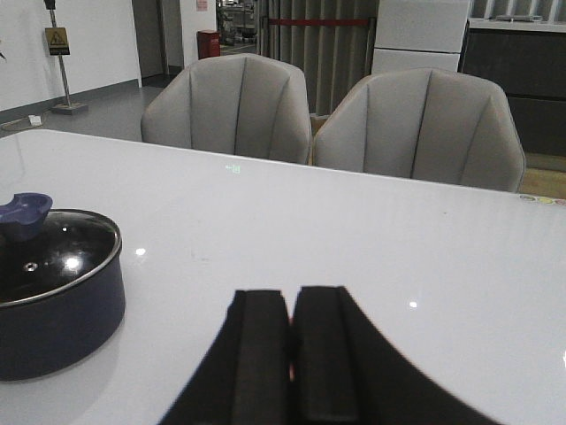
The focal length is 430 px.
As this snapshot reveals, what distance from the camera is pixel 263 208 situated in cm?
71.8

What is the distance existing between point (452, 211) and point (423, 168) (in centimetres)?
39.9

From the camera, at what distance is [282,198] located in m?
0.755

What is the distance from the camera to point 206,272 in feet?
1.800

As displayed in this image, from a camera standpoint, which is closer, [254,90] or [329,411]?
[329,411]

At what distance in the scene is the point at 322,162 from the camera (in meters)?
1.088

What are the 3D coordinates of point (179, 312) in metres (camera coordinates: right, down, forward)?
(-0.110, 0.121, 0.477)

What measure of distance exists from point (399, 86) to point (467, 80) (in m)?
0.157

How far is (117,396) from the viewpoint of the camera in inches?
14.91

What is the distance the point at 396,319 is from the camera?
47.8cm

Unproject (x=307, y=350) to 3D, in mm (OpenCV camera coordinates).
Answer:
(6, 31, 91)

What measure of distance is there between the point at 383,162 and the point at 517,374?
0.760 m

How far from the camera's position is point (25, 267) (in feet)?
1.234

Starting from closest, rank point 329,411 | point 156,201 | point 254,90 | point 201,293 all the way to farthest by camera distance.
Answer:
1. point 329,411
2. point 201,293
3. point 156,201
4. point 254,90

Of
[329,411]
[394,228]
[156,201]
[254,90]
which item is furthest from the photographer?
[254,90]

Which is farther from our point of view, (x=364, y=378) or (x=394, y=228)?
(x=394, y=228)

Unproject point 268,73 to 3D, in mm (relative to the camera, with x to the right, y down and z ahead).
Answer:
(-33, -352, 1196)

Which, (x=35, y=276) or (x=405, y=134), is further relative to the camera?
(x=405, y=134)

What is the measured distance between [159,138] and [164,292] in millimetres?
783

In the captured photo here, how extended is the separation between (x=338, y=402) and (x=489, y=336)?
17.53 inches

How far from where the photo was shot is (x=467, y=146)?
1027 mm

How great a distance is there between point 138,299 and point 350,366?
1.492 ft

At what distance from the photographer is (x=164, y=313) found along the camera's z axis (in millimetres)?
477
